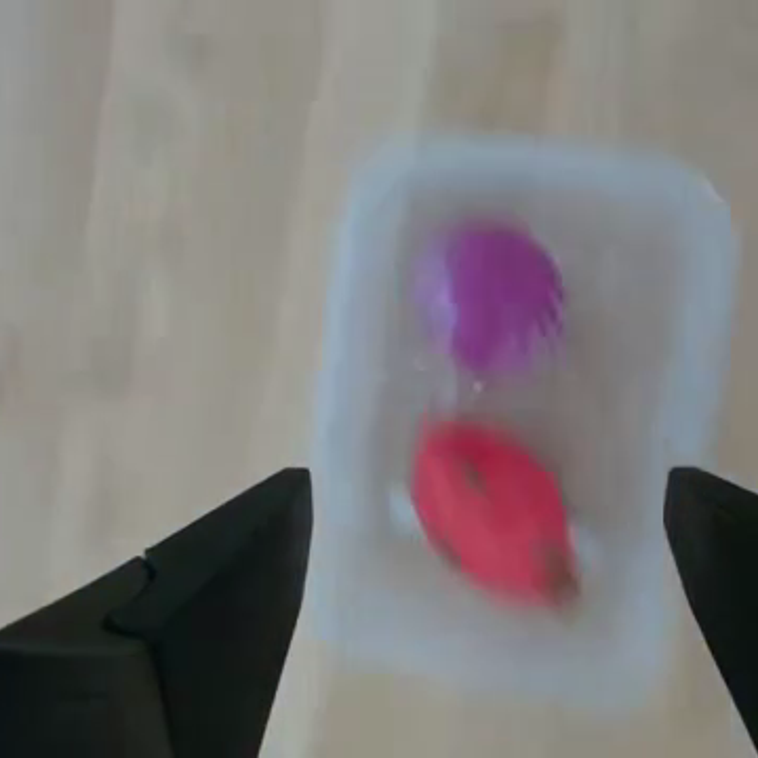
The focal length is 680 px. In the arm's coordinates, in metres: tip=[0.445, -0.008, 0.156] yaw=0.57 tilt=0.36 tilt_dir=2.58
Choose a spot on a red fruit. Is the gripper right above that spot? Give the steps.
Red fruit: at (493, 506)
Where the gripper would land: (526, 426)
Error right in the picture ≈ -0.009 m
Error up in the picture ≈ -0.023 m
Picture right, in the arm's axes = (cos(yaw), sin(yaw)) = (cos(0.57), sin(0.57)) = (0.842, 0.540)
Picture up, in the arm's axes = (-sin(yaw), cos(yaw)) = (-0.540, 0.842)
Move = error right × picture right + error up × picture up = -0.009 × (0.842, 0.540) + (-0.023) × (-0.540, 0.842) = (0.005, -0.024) m
Target = tip + move = (0.445, -0.008) + (0.005, -0.024) = (0.450, -0.032) m
Length of the move = √(0.005² + (-0.024)²) = 0.025 m
Lined up (within 0.02 m)? 0.025 ≥ 0.02, so no
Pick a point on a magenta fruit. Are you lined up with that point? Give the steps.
Magenta fruit: at (489, 293)
Where the gripper would land: (526, 426)
Error right in the picture ≈ -0.010 m
Error up in the picture ≈ 0.047 m
Picture right, in the arm's axes = (cos(yaw), sin(yaw)) = (cos(0.57), sin(0.57)) = (0.842, 0.540)
Picture up, in the arm's axes = (-sin(yaw), cos(yaw)) = (-0.540, 0.842)
Move = error right × picture right + error up × picture up = -0.010 × (0.842, 0.540) + 0.047 × (-0.540, 0.842) = (-0.034, 0.034) m
Target = tip + move = (0.445, -0.008) + (-0.034, 0.034) = (0.411, 0.026) m
Length of the move = √((-0.034)² + 0.034²) = 0.048 m
Lined up (within 0.02 m)? 0.048 ≥ 0.02, so no
